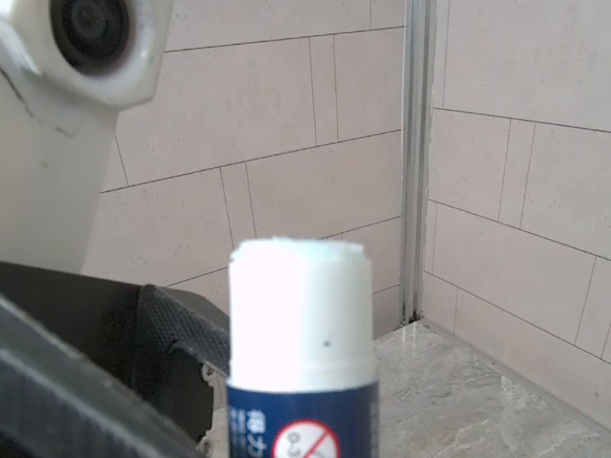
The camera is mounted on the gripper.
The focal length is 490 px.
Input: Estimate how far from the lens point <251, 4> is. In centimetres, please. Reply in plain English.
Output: Roughly 66.3 cm from the viewpoint.
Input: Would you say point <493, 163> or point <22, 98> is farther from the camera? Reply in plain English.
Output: Looks like point <493, 163>.
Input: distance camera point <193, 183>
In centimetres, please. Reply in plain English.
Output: That's 67.1 cm.
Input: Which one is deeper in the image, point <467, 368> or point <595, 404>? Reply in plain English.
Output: The farther one is point <467, 368>.
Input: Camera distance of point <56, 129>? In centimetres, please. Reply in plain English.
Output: It's roughly 13.0 cm from the lens.
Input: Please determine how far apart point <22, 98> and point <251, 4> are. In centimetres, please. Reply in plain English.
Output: Best guess: 58.6 cm.
